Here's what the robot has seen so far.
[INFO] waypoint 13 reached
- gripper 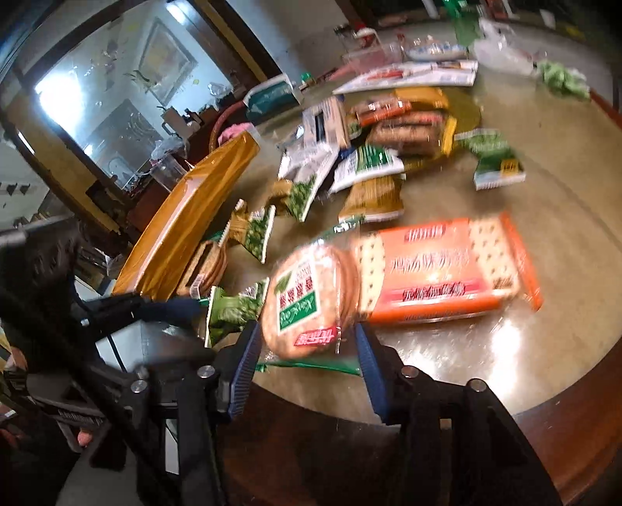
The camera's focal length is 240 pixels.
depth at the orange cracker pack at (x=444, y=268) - 4.4 inches
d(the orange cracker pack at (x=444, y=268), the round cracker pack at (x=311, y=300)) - 2.9 inches
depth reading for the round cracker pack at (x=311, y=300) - 4.8 inches
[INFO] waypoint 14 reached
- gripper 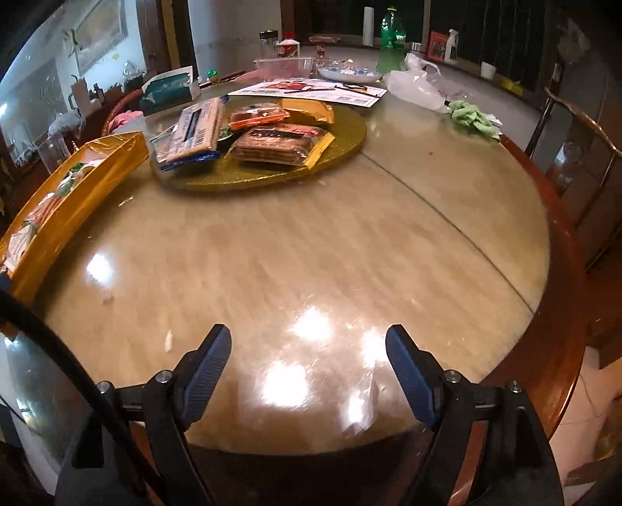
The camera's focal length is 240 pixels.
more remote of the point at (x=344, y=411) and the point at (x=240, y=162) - The point at (x=240, y=162)
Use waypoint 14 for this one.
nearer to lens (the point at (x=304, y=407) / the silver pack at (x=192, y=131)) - The point at (x=304, y=407)
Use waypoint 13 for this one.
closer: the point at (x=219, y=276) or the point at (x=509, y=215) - The point at (x=509, y=215)
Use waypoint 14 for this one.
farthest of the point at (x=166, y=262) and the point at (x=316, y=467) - The point at (x=166, y=262)
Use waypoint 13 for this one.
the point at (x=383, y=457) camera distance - 4.2 inches
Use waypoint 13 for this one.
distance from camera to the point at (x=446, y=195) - 7.6 inches
